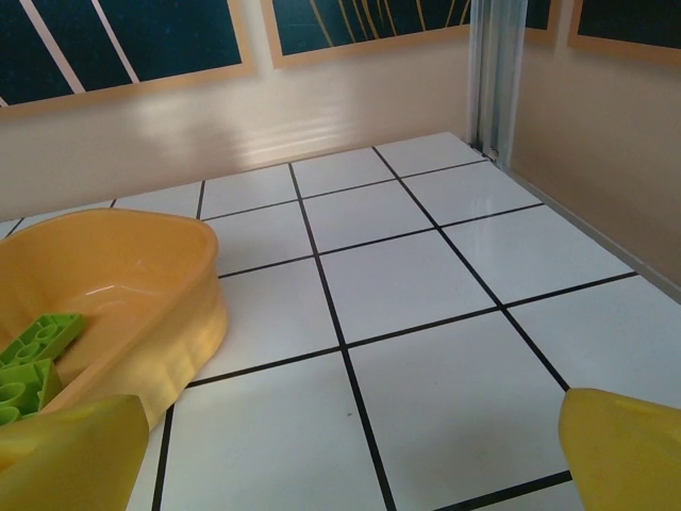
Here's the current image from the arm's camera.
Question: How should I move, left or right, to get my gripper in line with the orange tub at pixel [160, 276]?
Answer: Left, as far as I can tell.

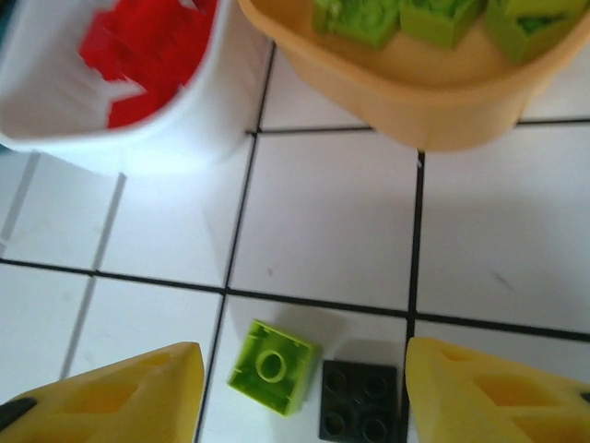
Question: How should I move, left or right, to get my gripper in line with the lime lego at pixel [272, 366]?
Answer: Left, as far as I can tell.

